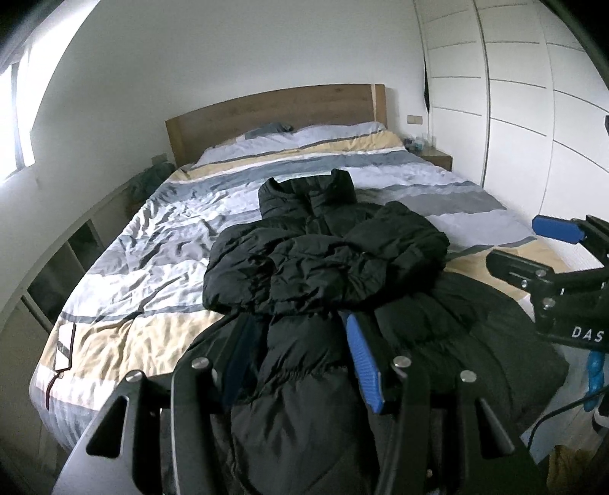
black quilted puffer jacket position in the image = column 327, row 244
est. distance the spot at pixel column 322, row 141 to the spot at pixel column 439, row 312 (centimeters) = 146.9
